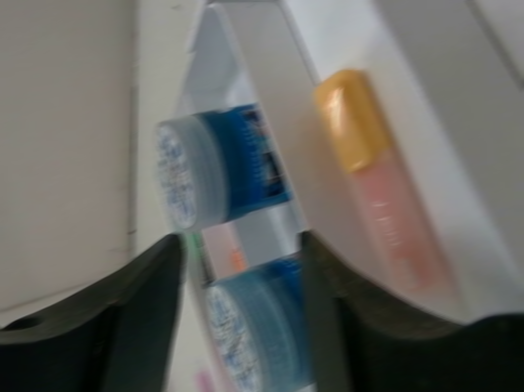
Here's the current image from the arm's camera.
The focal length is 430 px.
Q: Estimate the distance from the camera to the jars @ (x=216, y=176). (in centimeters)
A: I'd say 21.4 cm.
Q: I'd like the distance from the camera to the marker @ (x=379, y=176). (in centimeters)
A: Its depth is about 19.2 cm.
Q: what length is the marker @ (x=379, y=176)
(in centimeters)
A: Estimated 10.3 cm.
